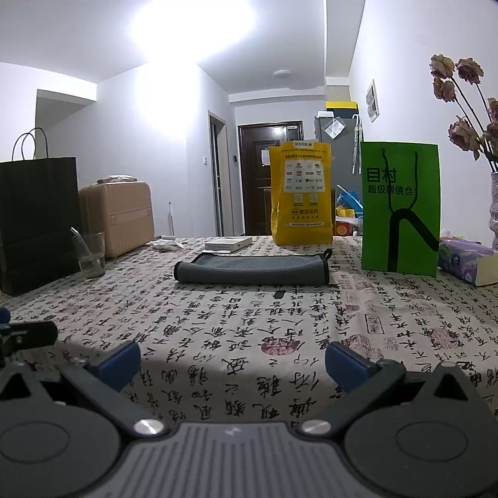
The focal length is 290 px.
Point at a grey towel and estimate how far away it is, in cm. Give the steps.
Location: (251, 269)
Opposite edges: (173, 270), (328, 267)
Size in the image = √((328 - 173)² + (270 - 267)²) = 155 px
Physical size ≈ 28.9 cm
Depth = focal length · physical size / size in the image = 290 · 28.9 / 155 = 54.1 cm
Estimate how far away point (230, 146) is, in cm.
454.5
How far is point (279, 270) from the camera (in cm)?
49.8
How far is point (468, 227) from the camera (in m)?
0.80
